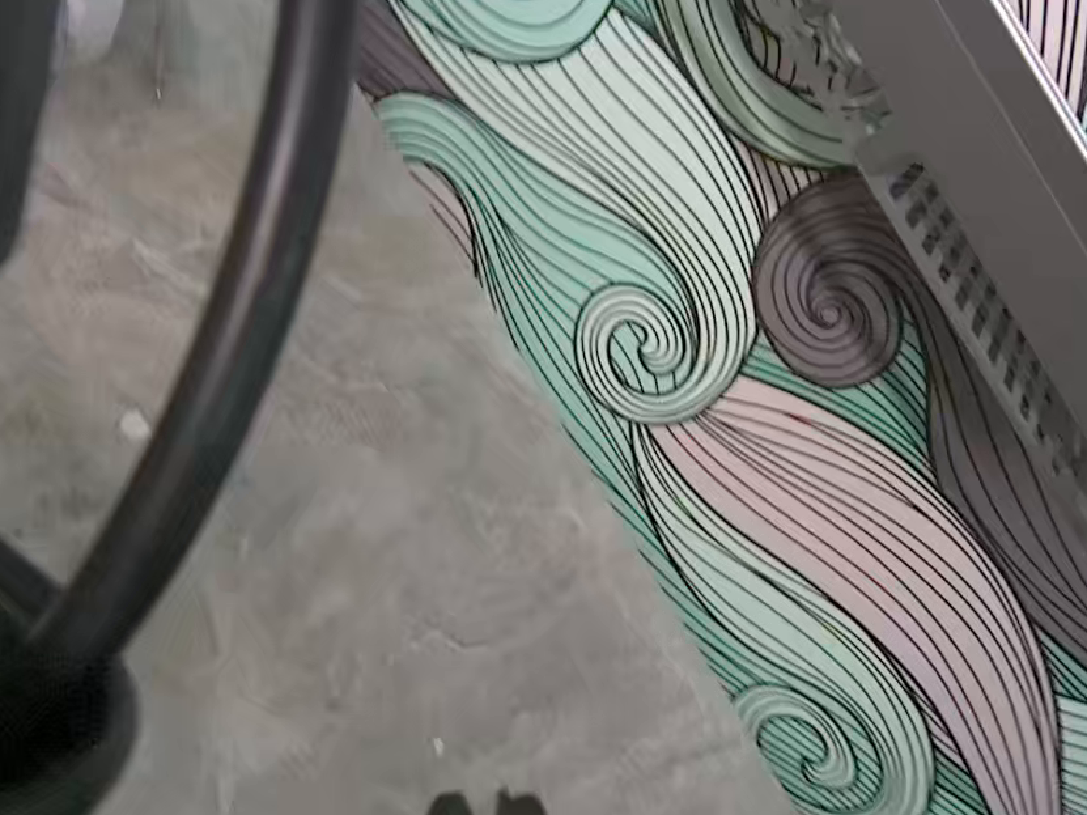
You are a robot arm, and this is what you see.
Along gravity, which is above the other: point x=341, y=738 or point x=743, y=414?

Point x=743, y=414

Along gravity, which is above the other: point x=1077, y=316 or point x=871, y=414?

Point x=1077, y=316

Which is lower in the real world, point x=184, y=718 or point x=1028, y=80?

Point x=184, y=718

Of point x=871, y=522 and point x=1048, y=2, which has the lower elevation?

Point x=871, y=522

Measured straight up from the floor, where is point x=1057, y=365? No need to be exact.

Roughly 358 mm

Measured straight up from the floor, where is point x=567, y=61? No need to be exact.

Roughly 152 mm

